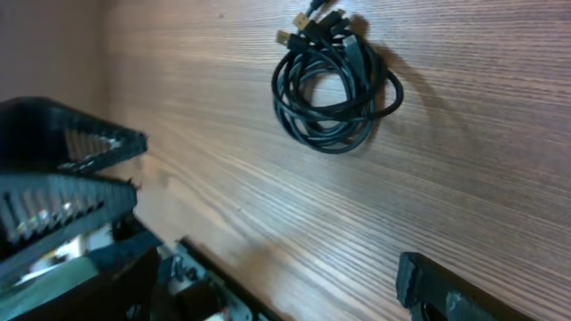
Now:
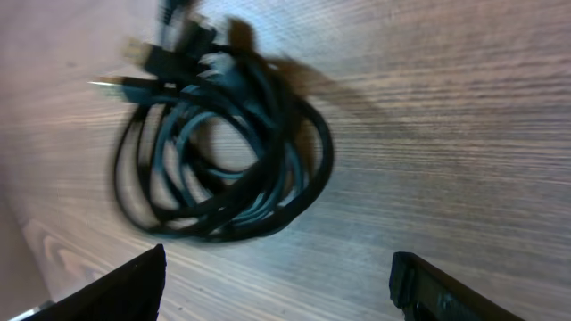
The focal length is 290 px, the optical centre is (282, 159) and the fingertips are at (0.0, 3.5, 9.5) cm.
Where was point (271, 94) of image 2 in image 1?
[374, 65]
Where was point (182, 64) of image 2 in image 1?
[325, 35]
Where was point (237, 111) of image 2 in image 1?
[349, 69]
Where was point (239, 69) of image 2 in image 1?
[358, 46]
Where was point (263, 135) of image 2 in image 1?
[358, 88]
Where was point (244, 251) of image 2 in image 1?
[310, 168]
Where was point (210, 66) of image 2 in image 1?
[340, 40]
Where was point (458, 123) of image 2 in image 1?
[471, 104]
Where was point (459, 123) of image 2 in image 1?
[472, 104]
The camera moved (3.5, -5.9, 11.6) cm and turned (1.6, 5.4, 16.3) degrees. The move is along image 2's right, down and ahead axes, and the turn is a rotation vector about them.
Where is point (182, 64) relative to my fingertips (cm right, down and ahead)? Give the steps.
Same point in image 1: (325, 35)
Lens distortion: small
With the camera's turn undone = (325, 35) rotated by (-1.6, -5.4, -16.3) degrees = (263, 42)
Shift in x = 263 - 182 = 81 px
Pixels from centre = 263 - 282 = -19 px
Depth = (focal length * move right - pixels from centre * move ahead) / shift = (290 * 3.5 - (-19) * 11.6) / 81 = (1015 - (-220.4)) / 81 = 1235.4 / 81 = 15.3 cm
Right of the camera = (x - centre x) * depth / focal length = (182 - 282) * 15.3 / 290 = -5.3 cm
Down from the camera = (y - centre y) * depth / focal length = (64 - 159) * 15.3 / 290 = -5.0 cm
From the fingertips = (right, down, depth) - fingertips = (-5.3, -5.0, 15.3) - (0.0, 3.5, 9.5) = (-5.3, -8.5, 5.8) cm
Between the fingers? no
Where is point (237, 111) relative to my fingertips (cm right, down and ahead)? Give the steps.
Same point in image 1: (349, 69)
Lens distortion: small
With the camera's turn undone = (349, 69) rotated by (-1.6, -5.4, -16.3) degrees = (295, 68)
Shift in x = 295 - 237 = 58 px
Pixels from centre = 295 - 282 = 13 px
Depth = (focal length * move right - pixels from centre * move ahead) / shift = (290 * 3.5 - 13 * 11.6) / 58 = (1015 - 150.8) / 58 = 864.2 / 58 = 14.9 cm
Right of the camera = (x - centre x) * depth / focal length = (237 - 282) * 14.9 / 290 = -2.3 cm
Down from the camera = (y - centre y) * depth / focal length = (111 - 159) * 14.9 / 290 = -2.5 cm
From the fingertips = (right, down, depth) - fingertips = (-2.3, -2.5, 14.9) - (0.0, 3.5, 9.5) = (-2.3, -6.0, 5.4) cm
Between the fingers? no
